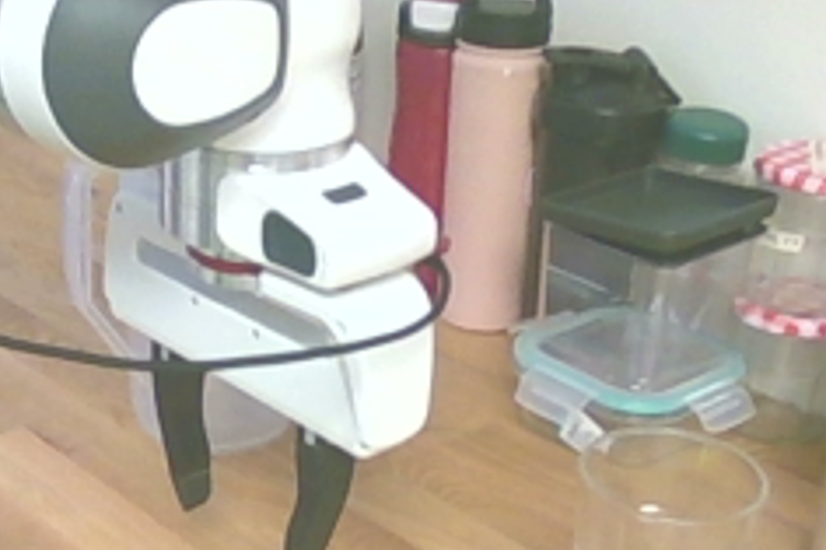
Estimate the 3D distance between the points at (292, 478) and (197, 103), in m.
0.206
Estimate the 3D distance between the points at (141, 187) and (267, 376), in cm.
11.9
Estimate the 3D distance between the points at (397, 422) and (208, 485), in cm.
17.4
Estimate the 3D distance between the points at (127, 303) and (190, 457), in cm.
8.6
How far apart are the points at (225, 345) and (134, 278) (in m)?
0.073
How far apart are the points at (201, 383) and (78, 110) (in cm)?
23.9
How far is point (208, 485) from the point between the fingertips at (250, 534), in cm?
4.1
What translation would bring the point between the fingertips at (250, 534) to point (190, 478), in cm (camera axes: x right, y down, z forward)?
-3.1, -2.9, 1.3
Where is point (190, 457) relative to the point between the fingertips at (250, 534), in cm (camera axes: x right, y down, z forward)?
-3.1, -4.0, 0.6
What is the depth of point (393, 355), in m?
0.570
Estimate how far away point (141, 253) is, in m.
0.673
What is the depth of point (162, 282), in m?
0.662
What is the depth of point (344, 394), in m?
0.581
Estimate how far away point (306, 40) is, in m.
0.541
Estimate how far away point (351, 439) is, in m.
0.587
